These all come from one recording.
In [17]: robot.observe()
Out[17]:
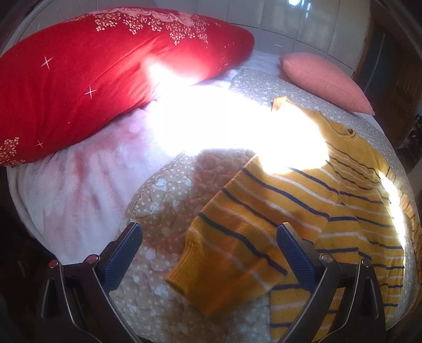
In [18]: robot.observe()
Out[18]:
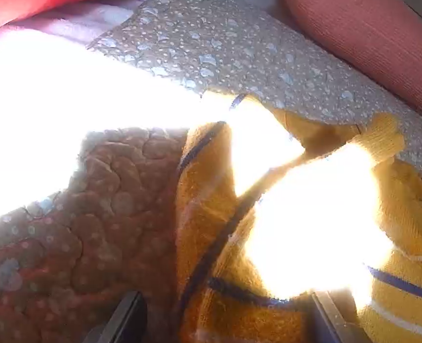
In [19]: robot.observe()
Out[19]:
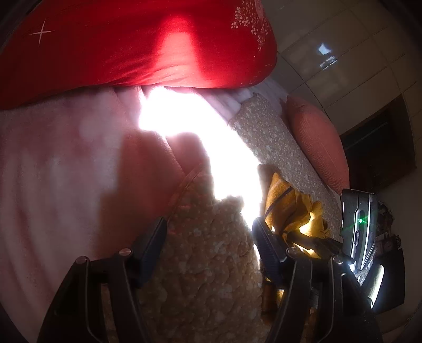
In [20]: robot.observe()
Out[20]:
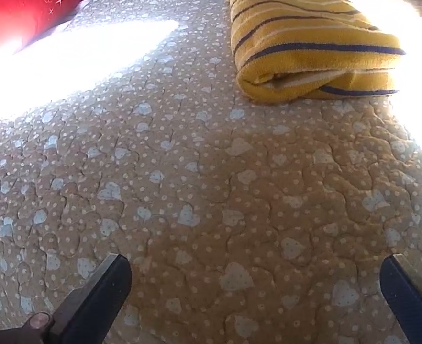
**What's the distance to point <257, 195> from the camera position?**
17.9 cm

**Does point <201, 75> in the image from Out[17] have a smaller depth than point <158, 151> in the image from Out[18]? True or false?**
False

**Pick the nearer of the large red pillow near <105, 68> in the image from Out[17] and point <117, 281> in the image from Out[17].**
Point <117, 281> in the image from Out[17]

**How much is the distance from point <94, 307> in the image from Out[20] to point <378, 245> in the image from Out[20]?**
14.6 cm

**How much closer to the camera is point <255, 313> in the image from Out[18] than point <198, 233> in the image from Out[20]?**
5.7 cm

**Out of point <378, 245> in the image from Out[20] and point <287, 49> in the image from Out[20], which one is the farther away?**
Point <287, 49> in the image from Out[20]

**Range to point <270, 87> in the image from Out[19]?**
75.4 cm

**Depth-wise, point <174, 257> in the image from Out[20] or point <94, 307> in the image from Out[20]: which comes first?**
Point <94, 307> in the image from Out[20]

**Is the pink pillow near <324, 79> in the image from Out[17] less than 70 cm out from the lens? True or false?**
True

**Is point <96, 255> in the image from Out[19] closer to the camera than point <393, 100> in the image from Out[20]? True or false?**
True

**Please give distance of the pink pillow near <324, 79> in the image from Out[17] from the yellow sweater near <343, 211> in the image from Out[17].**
49.6 cm

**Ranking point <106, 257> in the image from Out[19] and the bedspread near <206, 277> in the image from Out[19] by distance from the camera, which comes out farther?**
The bedspread near <206, 277> in the image from Out[19]

